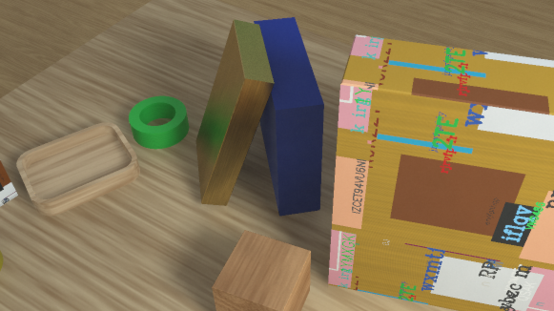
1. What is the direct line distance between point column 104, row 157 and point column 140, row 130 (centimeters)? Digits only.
3.9
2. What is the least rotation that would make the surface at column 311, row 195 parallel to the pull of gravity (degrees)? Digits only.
0
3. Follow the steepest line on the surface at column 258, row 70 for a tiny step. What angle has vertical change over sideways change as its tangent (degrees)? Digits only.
20
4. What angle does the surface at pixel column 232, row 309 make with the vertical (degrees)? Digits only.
0
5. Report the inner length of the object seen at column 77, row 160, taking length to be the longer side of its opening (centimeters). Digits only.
7.9
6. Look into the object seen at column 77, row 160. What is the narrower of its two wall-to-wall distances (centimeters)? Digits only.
6.0
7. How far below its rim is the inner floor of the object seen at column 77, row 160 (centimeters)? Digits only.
1.1
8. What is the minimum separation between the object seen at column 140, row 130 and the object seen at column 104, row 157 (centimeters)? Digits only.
0.9
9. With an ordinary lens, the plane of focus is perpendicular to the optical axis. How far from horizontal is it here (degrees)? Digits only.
45
